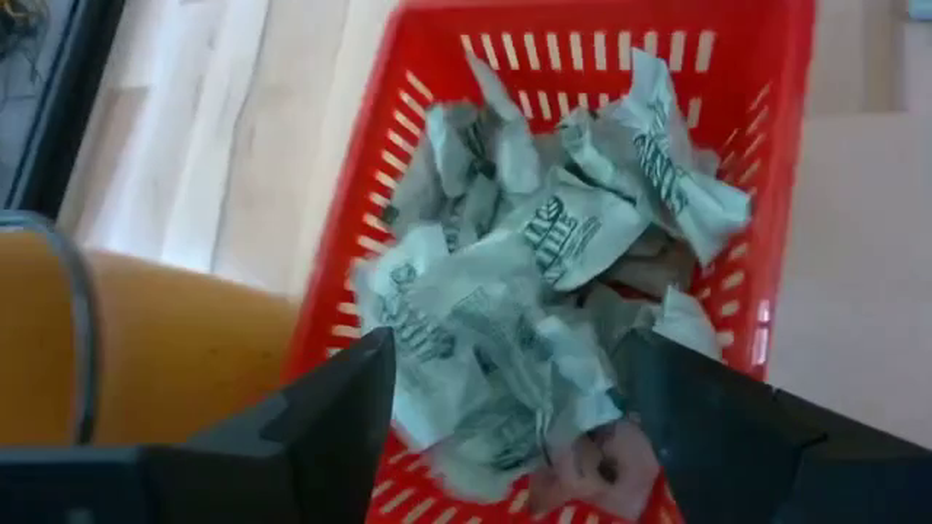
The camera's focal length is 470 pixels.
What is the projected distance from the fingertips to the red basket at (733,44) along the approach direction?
around 1.4 in
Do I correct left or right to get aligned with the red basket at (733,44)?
right
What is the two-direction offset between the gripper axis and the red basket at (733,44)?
right 2.3 in, then up 2.7 in
